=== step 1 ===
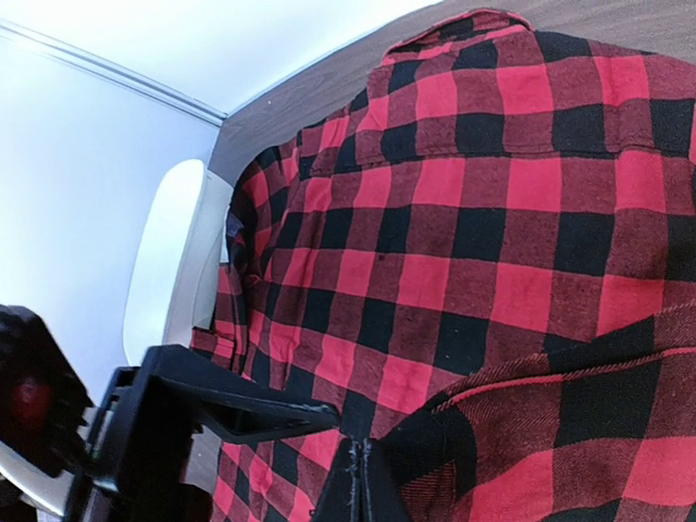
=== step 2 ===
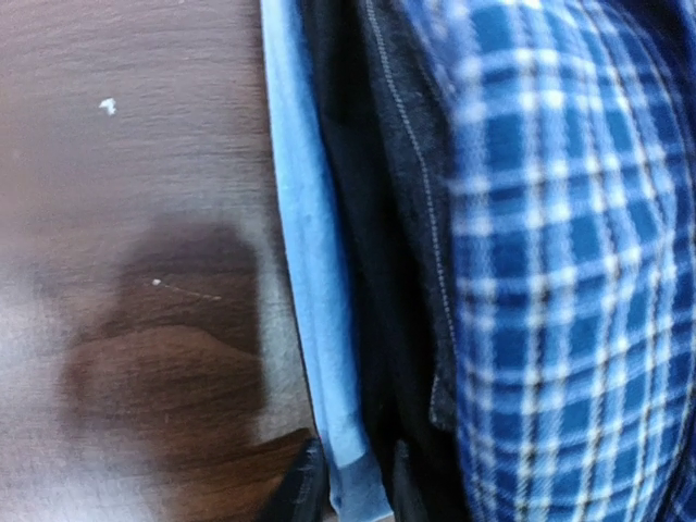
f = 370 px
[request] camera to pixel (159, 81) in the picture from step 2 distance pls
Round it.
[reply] 4 inches
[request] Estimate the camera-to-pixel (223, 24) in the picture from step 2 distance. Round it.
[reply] 4 inches
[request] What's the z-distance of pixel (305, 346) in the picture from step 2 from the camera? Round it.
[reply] 4 inches
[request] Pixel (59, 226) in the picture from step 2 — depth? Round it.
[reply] 3 inches
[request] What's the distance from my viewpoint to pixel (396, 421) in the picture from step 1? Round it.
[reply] 10 inches
